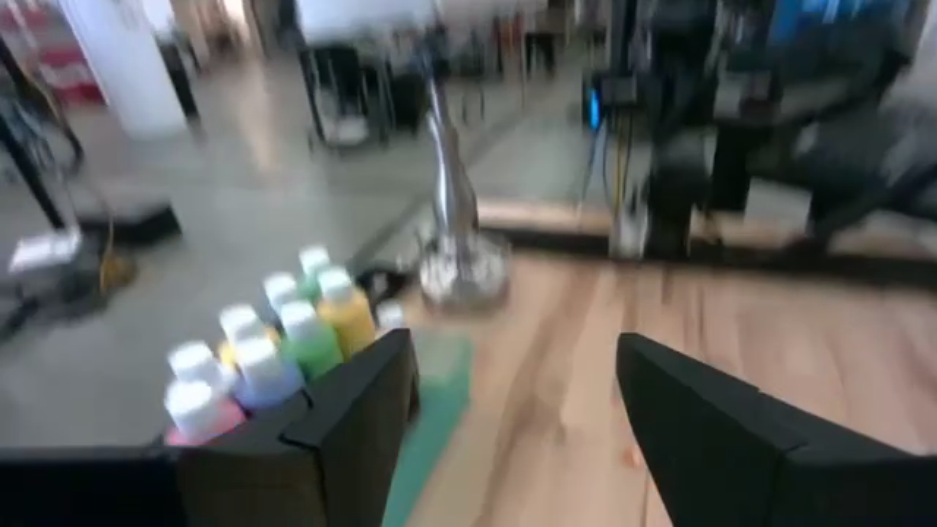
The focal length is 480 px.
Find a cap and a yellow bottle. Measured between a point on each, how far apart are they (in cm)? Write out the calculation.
Cap: pixel (281, 290), depth ≈ 42.5 cm
Yellow bottle: pixel (343, 309), depth ≈ 43.5 cm
Gap across the image ≈ 5.6 cm
Depth gap = 43.5 − 42.5 = 1.0 cm
Total distance = √(gap across the image² + depth gap²) = √(5.6² + 1.0²) = 5.7 cm
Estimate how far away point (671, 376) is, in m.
0.08
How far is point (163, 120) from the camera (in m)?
5.12
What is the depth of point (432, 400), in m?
0.51
